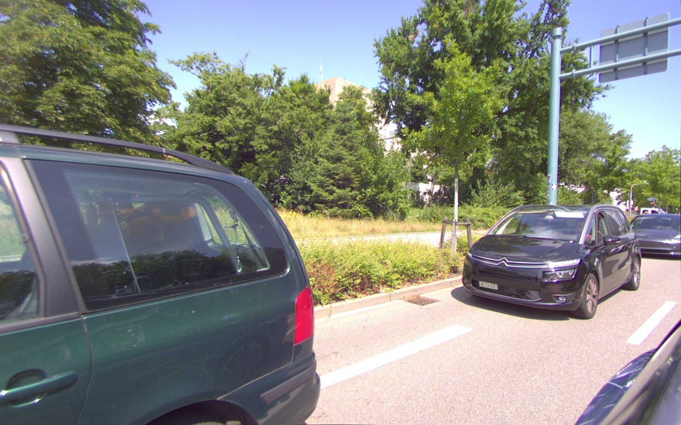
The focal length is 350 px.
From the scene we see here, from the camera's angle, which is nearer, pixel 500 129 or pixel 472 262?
pixel 472 262

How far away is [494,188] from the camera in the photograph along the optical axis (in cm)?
2431

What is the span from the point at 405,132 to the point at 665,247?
30.9 feet

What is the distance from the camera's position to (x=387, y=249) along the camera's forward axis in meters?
6.76

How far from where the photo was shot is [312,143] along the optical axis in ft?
79.1

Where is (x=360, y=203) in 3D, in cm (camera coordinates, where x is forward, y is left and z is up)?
(2001, -141, 27)

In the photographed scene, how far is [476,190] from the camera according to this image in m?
22.7

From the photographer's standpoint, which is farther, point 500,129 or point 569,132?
point 569,132

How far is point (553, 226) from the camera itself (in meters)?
7.50

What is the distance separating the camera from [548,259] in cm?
491

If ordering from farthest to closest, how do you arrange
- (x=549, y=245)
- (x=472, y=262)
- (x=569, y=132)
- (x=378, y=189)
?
(x=569, y=132), (x=378, y=189), (x=472, y=262), (x=549, y=245)

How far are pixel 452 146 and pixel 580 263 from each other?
17.3 feet

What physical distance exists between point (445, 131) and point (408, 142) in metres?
0.94

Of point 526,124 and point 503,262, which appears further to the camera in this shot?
point 526,124

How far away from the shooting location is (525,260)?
5024mm

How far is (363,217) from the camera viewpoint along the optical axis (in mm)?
19548

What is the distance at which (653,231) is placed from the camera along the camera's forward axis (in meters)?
11.6

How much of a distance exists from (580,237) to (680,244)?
915cm

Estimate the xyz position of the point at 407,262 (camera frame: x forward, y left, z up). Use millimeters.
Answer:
(6605, -1337, -971)

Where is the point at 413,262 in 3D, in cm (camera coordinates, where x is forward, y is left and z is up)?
(669, -146, -99)

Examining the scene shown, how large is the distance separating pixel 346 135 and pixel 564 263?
647 inches

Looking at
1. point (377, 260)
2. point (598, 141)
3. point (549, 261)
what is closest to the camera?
point (549, 261)

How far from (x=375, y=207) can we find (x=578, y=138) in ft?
76.8
